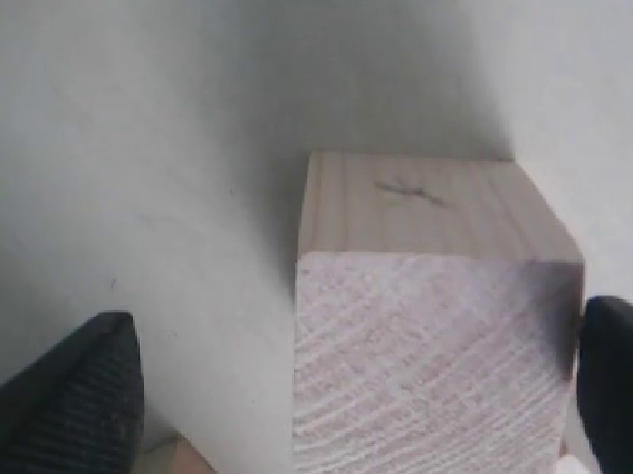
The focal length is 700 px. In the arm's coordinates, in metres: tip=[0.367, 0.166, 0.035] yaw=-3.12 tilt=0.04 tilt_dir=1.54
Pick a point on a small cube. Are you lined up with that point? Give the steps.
Small cube: at (435, 330)
Spot straight below the gripper: (356, 351)
Gap right in the image ≈ 0.013 m
Gap up in the image ≈ 0.004 m
Image right, in the arm's axes = (cos(yaw), sin(yaw)) = (cos(-3.12), sin(-3.12)) = (-1.000, -0.022)
Image up, in the arm's axes = (-sin(yaw), cos(yaw)) = (0.022, -1.000)
Move = gap right × image right + gap up × image up = 0.013 × (-1.000, -0.022) + 0.004 × (0.022, -1.000) = (-0.013, -0.004) m
New position = tip + move = (0.367, 0.166) + (-0.013, -0.004) = (0.354, 0.162) m
Distance to move = √((-0.013)² + (-0.004)²) = 0.014 m
Lined up (within 0.02 m)? 0.014 < 0.02, so yes
